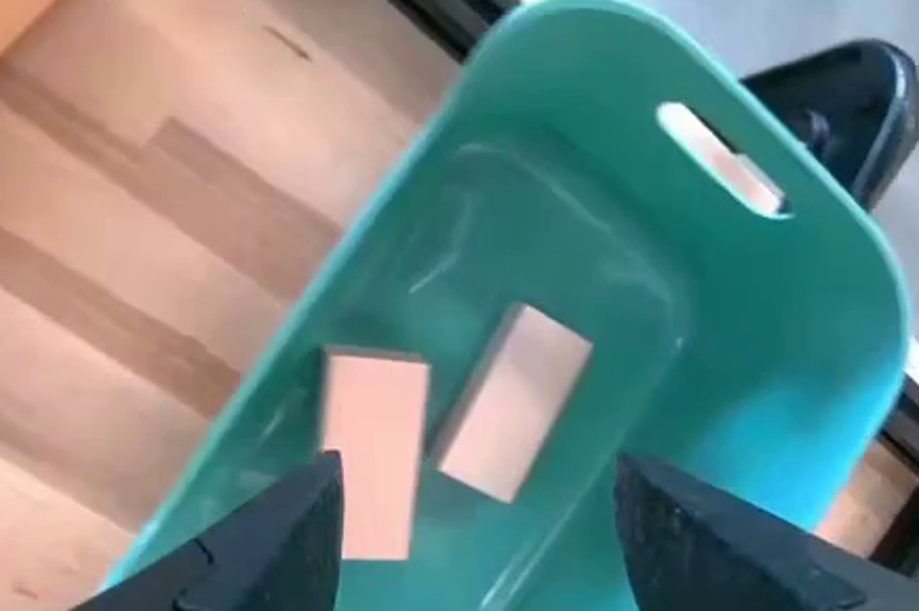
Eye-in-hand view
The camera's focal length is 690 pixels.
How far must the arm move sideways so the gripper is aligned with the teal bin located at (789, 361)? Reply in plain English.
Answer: Measured left/right from the fingertips, the teal bin located at (789, 361) sits 104 mm right.
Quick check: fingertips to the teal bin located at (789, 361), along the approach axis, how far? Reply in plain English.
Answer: The fingertips would come level with the teal bin located at (789, 361) after a forward move of 102 mm.
